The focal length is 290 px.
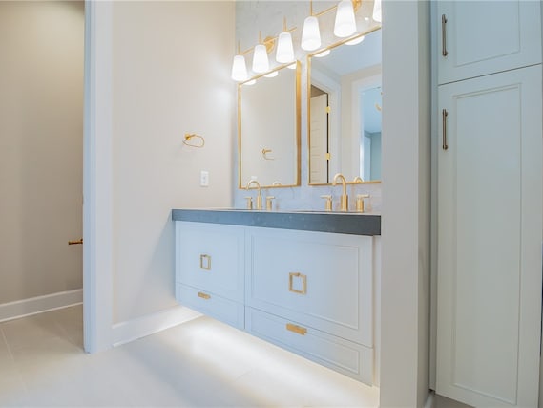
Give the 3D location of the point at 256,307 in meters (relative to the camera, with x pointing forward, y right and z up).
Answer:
(1.45, -0.08, -0.52)

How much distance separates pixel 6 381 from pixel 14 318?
1018 millimetres

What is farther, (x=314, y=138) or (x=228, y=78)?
(x=228, y=78)

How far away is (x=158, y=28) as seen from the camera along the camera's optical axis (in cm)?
192

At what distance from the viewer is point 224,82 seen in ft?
7.74

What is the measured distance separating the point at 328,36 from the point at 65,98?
7.16ft

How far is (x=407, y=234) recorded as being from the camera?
0.95 meters

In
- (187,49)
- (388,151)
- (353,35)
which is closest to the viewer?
(388,151)

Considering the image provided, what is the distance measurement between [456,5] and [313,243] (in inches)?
39.5

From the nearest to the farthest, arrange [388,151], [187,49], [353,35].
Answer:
[388,151] < [353,35] < [187,49]

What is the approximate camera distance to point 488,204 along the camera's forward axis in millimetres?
962

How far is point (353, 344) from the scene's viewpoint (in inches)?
43.9

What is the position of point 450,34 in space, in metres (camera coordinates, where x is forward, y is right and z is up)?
(1.03, 0.63, 0.60)

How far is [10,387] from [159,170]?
1.31 metres

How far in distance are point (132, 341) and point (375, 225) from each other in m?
1.64

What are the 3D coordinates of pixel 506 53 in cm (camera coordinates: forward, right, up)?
(93, 75, 48)

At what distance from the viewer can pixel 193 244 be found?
72.7 inches

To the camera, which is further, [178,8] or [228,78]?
[228,78]

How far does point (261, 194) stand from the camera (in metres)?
2.24

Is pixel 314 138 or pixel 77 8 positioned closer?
pixel 314 138

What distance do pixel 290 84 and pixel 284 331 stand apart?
5.26ft

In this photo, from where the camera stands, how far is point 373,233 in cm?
106

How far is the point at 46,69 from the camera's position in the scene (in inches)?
90.0
